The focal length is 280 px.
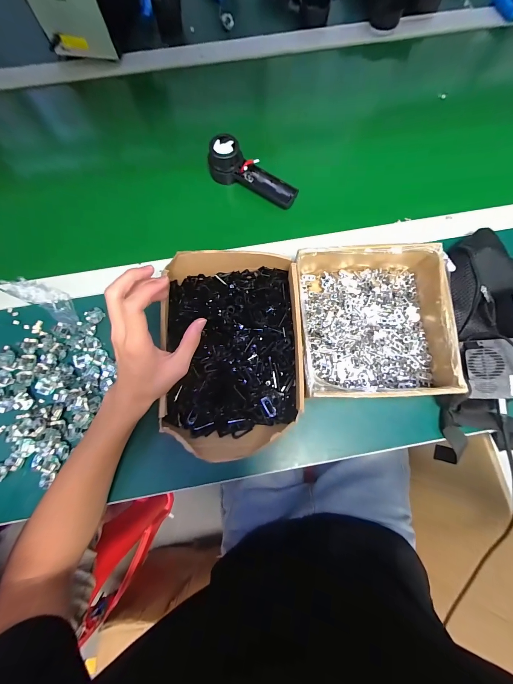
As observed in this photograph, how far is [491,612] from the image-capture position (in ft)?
1.388

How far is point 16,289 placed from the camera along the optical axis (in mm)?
422

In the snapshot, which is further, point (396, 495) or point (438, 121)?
point (438, 121)

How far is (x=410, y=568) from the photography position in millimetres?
463

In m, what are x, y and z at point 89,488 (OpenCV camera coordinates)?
(-0.190, 0.167, 0.316)

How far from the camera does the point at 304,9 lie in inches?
21.85

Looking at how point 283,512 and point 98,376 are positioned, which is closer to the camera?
point 98,376

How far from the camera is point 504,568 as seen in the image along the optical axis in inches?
16.81

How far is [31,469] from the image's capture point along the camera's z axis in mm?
382

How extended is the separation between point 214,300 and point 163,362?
14.5 centimetres

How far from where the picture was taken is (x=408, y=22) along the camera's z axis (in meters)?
0.580

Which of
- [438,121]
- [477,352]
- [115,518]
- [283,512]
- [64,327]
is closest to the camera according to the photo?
[477,352]

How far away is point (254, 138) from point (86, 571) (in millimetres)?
1150

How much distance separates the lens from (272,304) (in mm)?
401

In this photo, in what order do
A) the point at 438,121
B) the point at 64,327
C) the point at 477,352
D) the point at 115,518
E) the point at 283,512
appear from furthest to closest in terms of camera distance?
the point at 115,518 → the point at 438,121 → the point at 283,512 → the point at 64,327 → the point at 477,352

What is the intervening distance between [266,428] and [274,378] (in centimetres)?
6.7

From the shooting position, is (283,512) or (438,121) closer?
(283,512)

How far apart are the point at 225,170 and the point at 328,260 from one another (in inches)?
9.27

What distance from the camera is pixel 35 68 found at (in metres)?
1.030

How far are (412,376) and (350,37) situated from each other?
0.715 m

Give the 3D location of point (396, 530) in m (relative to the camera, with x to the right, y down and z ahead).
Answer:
(0.244, 0.329, 0.487)

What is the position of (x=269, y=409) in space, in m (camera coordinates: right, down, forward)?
(0.017, 0.090, 0.371)

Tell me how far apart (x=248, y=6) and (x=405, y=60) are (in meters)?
0.368
